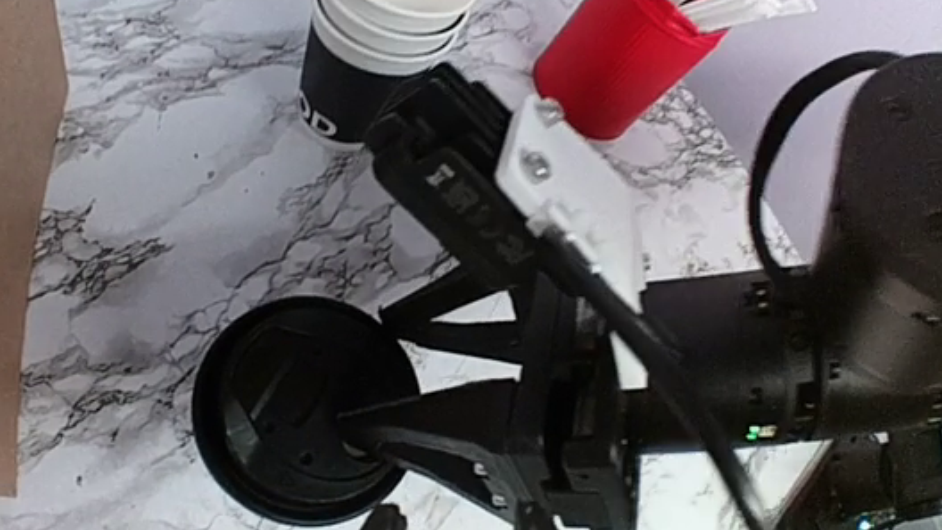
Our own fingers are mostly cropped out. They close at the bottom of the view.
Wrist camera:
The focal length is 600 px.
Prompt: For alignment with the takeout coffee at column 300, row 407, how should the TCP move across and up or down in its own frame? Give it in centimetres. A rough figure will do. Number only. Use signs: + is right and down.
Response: (-6, 6)

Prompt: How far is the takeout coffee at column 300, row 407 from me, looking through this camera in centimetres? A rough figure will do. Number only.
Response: 20

